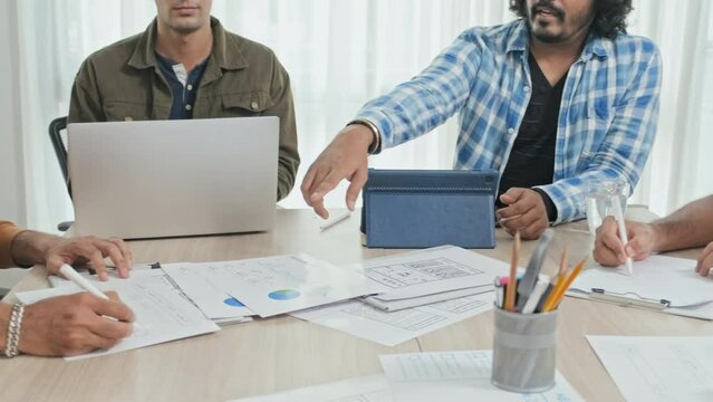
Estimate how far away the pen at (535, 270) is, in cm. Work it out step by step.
Opposite edges: (552, 229), (516, 307)
True span parallel to the image plane ≈ 9.6 cm
Span in pixels = √((552 - 516)² + (307 - 229)²) = 86 px
Focal length ≈ 800 px
Depth = focal length × true span / span in pixels = 800 × 9.6 / 86 = 89.3 cm
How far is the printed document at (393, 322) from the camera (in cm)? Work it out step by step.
Opposite edges: (292, 316), (492, 304)
True span parallel to the image plane ≈ 30.4 cm
Span in pixels = √((492 - 292)² + (316 - 304)²) = 200 px
Depth = focal length × true span / span in pixels = 800 × 30.4 / 200 = 121.6 cm
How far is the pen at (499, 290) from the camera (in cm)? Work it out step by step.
Opposite edges: (501, 276), (498, 307)
True span parallel to the image plane ≈ 3.7 cm
Span in pixels = √((501 - 498)² + (307 - 276)²) = 31 px
Depth = focal length × true span / span in pixels = 800 × 3.7 / 31 = 95.5 cm
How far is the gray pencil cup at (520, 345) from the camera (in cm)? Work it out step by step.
Opposite edges: (523, 314), (523, 392)
True span parallel to the image plane ≈ 9.2 cm
Span in pixels = 392 - 314 = 78 px
Depth = focal length × true span / span in pixels = 800 × 9.2 / 78 = 94.4 cm
